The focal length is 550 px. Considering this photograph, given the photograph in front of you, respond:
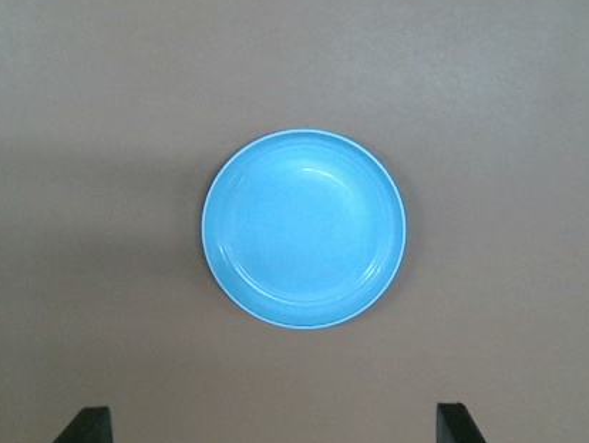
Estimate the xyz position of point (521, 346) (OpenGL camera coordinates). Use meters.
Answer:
(0.237, -0.131, -0.567)

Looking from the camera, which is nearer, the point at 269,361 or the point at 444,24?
the point at 444,24

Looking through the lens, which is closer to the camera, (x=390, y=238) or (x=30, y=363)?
(x=390, y=238)

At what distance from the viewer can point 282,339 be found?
1.904 ft

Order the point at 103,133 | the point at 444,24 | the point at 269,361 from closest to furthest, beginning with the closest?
the point at 444,24 < the point at 103,133 < the point at 269,361

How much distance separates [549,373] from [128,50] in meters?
0.540

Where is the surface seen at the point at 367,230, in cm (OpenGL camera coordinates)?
(7.3, -0.8, -54.7)

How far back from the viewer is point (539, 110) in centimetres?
52.0

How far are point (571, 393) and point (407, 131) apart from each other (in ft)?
1.079

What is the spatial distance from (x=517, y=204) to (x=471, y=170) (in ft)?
0.190

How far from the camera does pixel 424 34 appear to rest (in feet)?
1.684

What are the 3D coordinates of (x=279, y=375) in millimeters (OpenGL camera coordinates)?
(-15, -163, -589)

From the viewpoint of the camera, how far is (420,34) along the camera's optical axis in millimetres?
513

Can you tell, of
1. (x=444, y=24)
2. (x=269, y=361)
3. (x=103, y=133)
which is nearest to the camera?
(x=444, y=24)

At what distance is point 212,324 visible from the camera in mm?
581

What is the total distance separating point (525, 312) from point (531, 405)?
105mm

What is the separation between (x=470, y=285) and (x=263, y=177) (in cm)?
23.6

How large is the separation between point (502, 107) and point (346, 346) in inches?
11.32

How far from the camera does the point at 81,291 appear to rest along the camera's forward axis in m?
0.583

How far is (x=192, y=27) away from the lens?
52.5cm

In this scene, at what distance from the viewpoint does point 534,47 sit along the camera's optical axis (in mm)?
510

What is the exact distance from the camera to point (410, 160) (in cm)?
53.7
